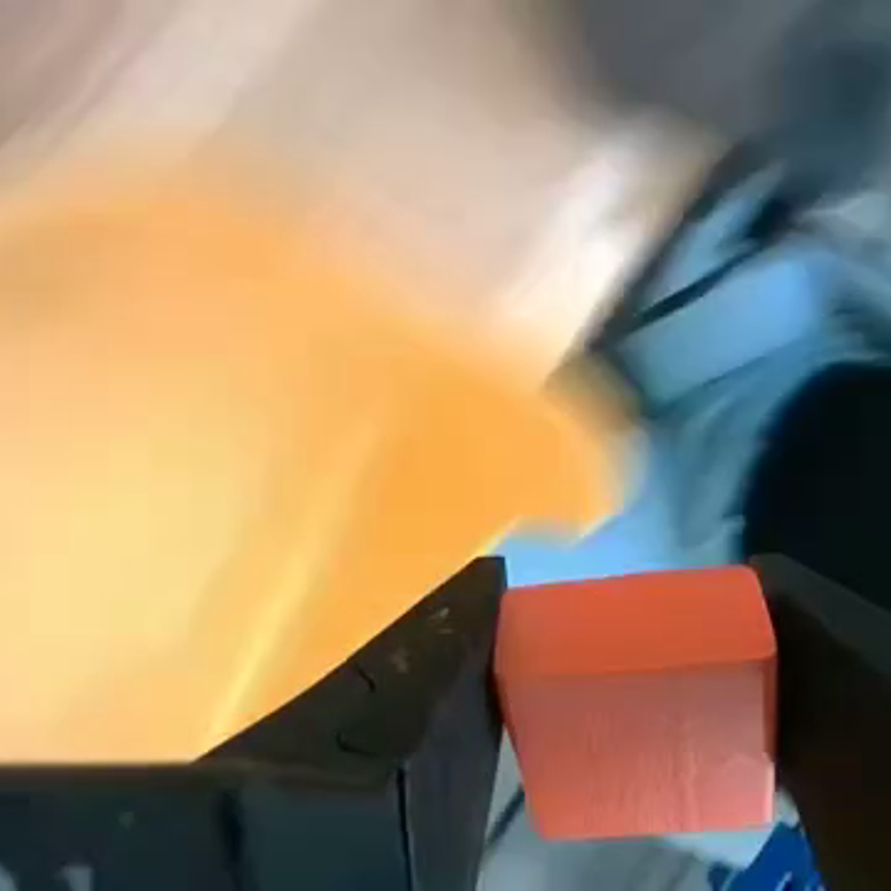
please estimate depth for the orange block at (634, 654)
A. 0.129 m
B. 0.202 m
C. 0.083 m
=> C
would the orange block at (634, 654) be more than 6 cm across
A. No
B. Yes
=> A
